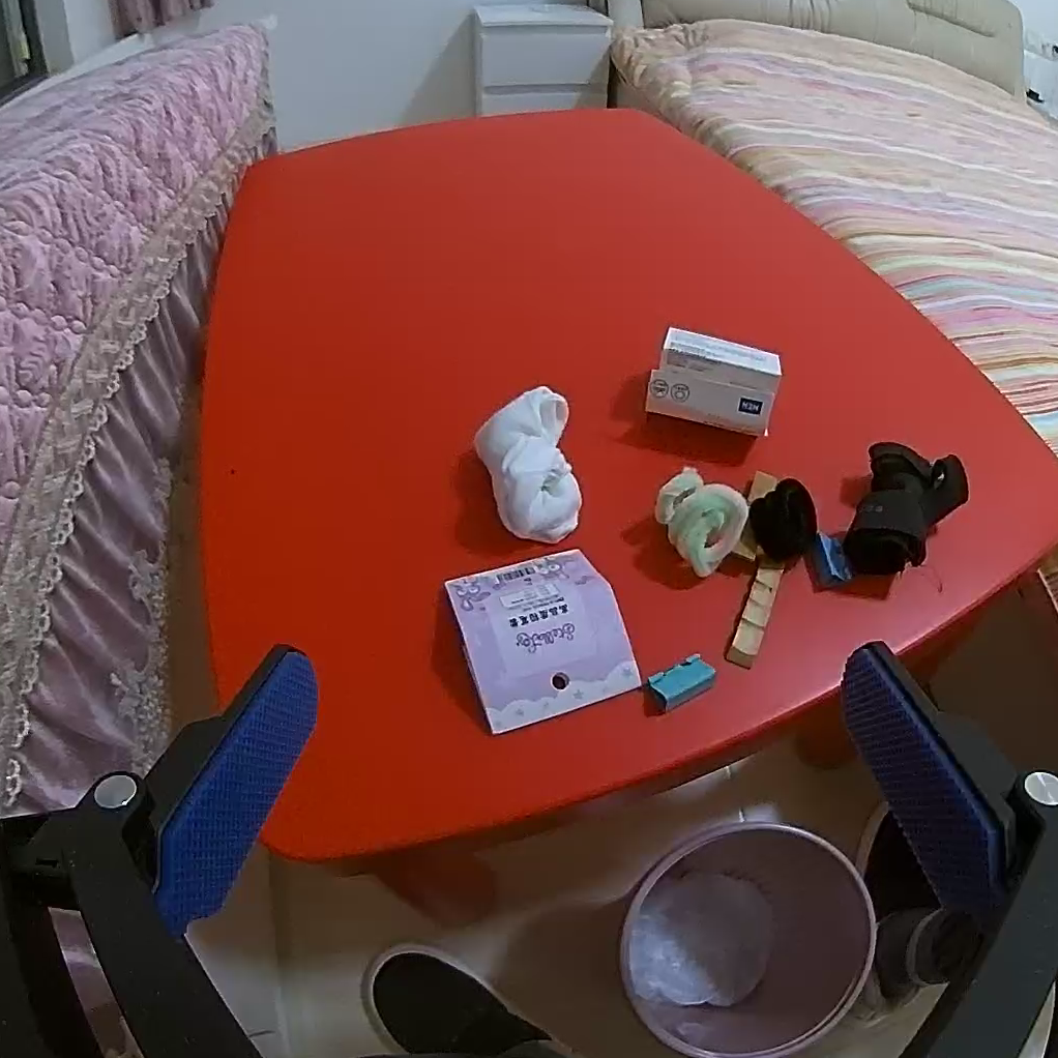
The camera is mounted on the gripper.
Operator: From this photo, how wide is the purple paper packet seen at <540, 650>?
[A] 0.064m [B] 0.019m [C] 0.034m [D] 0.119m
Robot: [A] 0.064m
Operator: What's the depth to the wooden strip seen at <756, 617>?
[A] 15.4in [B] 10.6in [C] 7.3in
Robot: [B] 10.6in
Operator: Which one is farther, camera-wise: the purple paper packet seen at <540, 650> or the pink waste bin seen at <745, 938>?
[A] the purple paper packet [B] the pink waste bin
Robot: [B] the pink waste bin
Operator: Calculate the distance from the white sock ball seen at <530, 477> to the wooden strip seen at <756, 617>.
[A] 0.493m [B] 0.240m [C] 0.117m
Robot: [C] 0.117m
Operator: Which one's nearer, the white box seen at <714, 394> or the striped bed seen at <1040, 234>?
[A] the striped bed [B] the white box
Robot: [B] the white box
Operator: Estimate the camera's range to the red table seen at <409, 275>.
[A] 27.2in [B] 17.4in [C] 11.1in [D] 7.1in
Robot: [B] 17.4in
